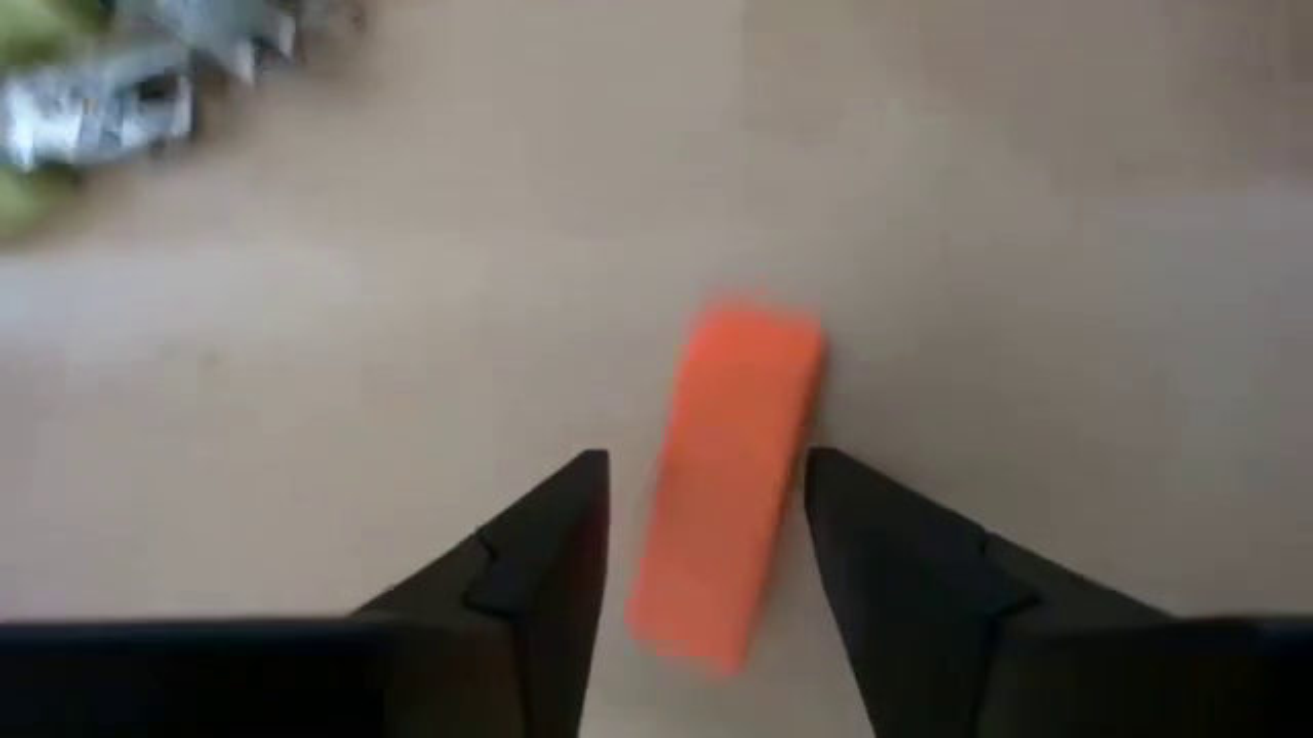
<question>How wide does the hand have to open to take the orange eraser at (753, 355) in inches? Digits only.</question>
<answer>0.8</answer>
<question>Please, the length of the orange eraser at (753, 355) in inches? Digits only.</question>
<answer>2.4</answer>
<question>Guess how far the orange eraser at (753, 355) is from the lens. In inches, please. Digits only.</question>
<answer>4.3</answer>
